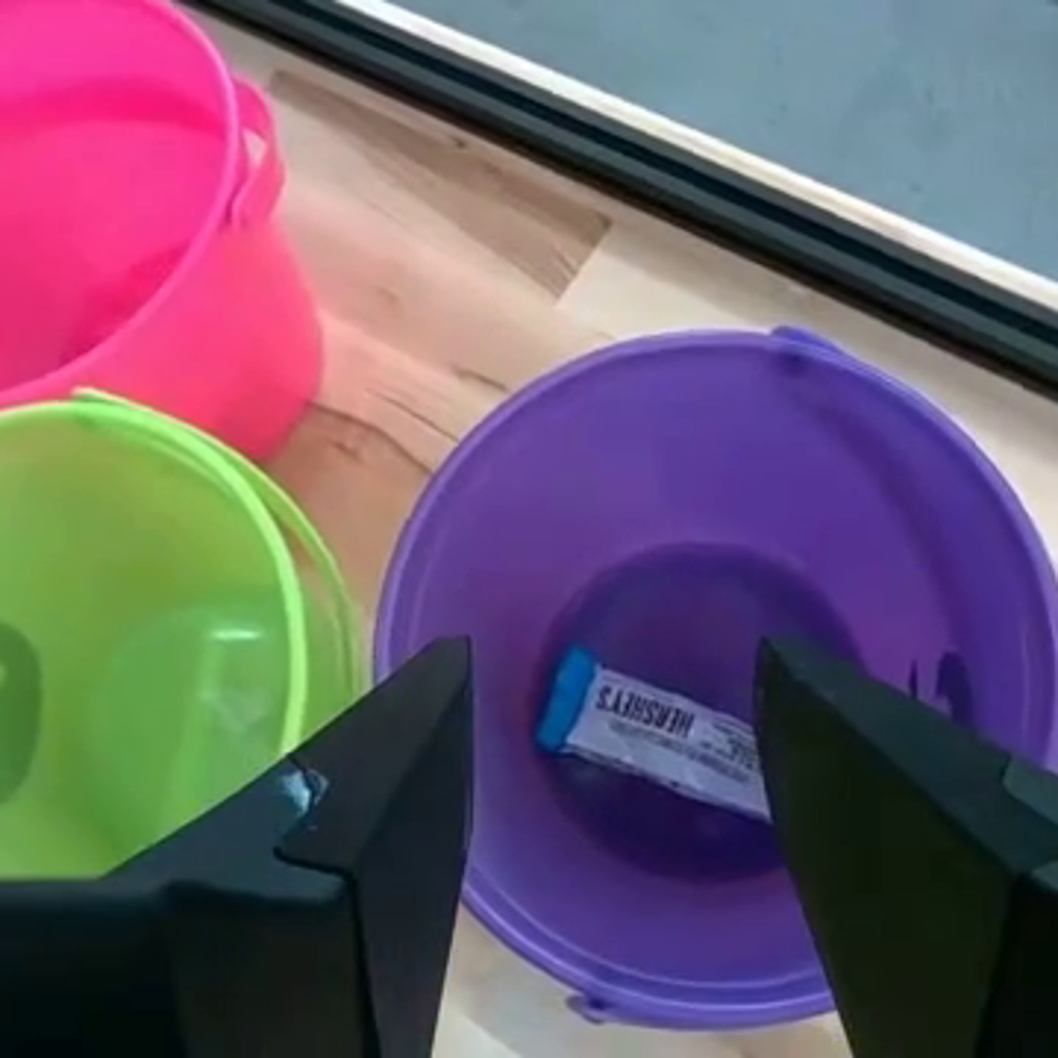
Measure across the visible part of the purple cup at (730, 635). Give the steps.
Physical size ≈ 14.7 cm
Endpoints: (473, 909), (940, 412)
Size in the image = √((940 − 473)² + (909 − 412)²) = 682 px
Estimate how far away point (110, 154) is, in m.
0.345
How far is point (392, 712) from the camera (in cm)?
8.1
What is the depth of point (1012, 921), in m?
0.061
